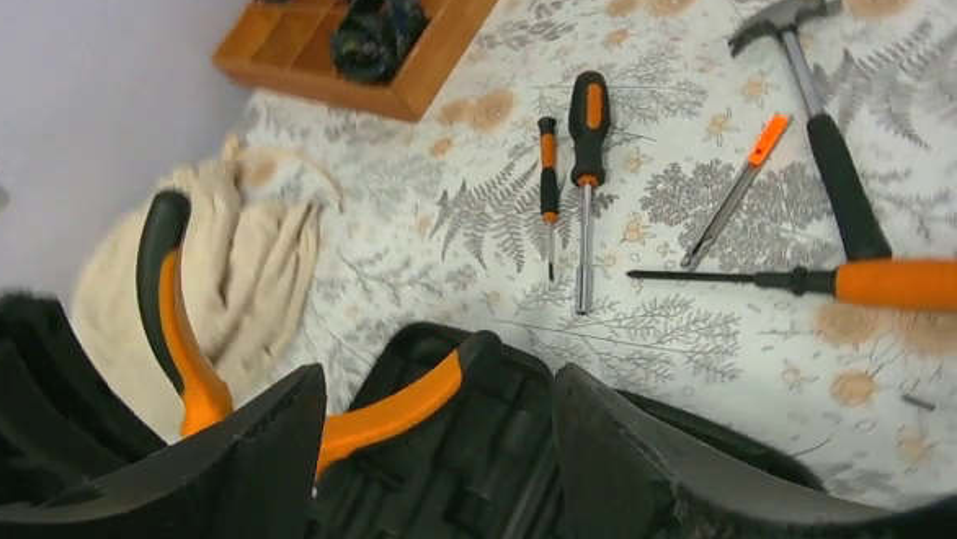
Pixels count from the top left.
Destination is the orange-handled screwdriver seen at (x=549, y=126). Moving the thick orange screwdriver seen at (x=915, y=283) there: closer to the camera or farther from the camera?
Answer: farther
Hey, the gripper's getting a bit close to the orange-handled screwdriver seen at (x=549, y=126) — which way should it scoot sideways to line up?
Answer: right
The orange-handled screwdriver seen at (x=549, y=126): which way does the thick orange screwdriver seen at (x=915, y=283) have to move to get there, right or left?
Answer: left
